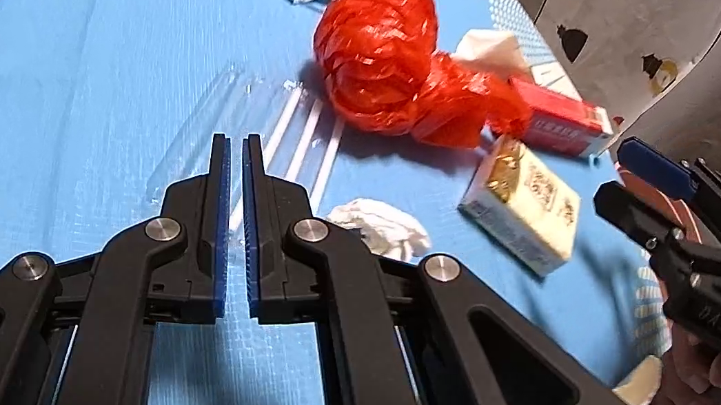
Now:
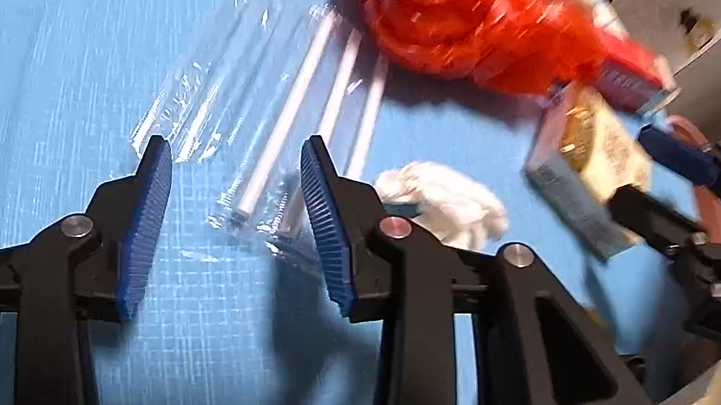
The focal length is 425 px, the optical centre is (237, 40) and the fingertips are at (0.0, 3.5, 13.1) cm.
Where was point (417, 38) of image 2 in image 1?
[363, 106]
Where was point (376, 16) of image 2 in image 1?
[332, 89]
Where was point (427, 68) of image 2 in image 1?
[374, 128]
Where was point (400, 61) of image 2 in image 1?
[352, 123]
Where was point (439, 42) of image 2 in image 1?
[381, 109]
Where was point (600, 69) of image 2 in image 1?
[528, 123]
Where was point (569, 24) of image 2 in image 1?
[492, 90]
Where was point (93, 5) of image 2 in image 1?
[115, 76]
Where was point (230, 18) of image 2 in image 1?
[222, 89]
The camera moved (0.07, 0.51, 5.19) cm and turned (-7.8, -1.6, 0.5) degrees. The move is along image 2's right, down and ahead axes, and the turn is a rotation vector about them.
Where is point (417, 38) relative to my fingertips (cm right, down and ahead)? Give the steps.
Match in image 1: (363, 106)
Lens distortion: too large to triangulate
Depth by eye ≈ 14.7 cm
Right of the camera ≈ 6.6 cm
Down from the camera ≈ -0.1 cm
Offset = (right, down, depth) - fingertips = (6.6, -0.1, 14.7) - (0.0, 3.5, 13.1) = (6.6, -3.6, 1.6) cm
Between the fingers? no
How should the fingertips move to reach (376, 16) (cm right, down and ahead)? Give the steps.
Match in image 1: (332, 89)
Lens distortion: small
Without the rotation = (332, 89) rotated by (7.8, 1.6, -0.5) degrees = (344, 30)
Shift in x = 344 - 376 = -32 px
Pixels from centre = 344 - 237 = 107 px
Depth = (focal length × move right - pixels from centre × move ahead) / shift = (425 × 0.07 - 107 × 5.19) / (-32) = (29.75 - 555.33) / (-32) = -525.58 / (-32) = 16.4 cm
Right of the camera ≈ 5.5 cm
Down from the camera ≈ -1.0 cm
Offset = (right, down, depth) - fingertips = (5.5, -1.0, 16.4) - (0.0, 3.5, 13.1) = (5.5, -4.5, 3.3) cm
Between the fingers? no
